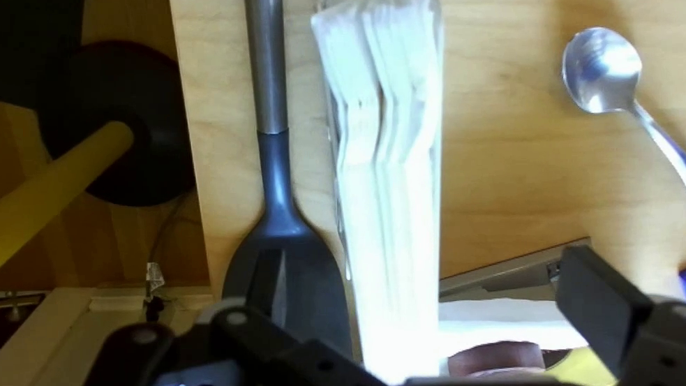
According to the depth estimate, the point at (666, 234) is 0.362 meters from the camera.
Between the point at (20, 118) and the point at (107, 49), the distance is 0.266 meters.
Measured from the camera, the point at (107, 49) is 0.979 meters away.
